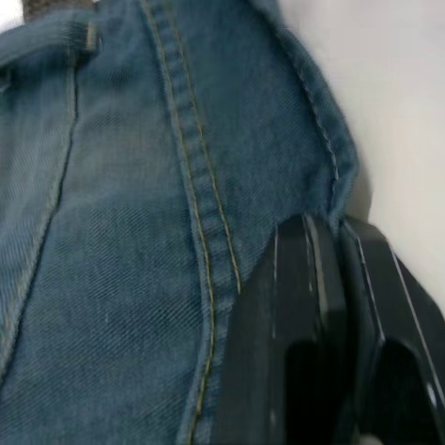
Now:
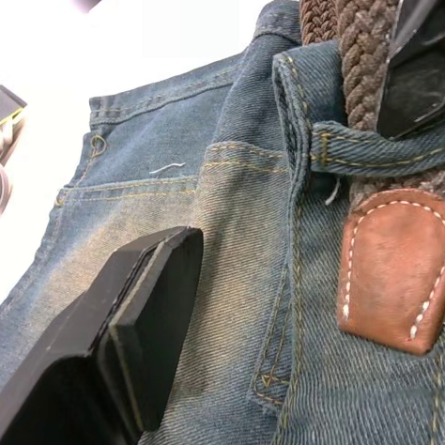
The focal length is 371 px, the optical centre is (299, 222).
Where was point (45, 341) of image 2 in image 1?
on the gripper
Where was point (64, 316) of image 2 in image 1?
on the gripper
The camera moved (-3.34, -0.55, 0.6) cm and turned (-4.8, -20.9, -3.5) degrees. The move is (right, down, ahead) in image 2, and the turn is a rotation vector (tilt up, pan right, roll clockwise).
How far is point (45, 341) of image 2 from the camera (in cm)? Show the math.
In image 1: it moves with the camera, so can't triangulate
Depth by eye ≈ 5.5 cm
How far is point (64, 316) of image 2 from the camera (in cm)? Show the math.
In image 1: it moves with the camera, so can't triangulate
Depth by eye ≈ 5.9 cm
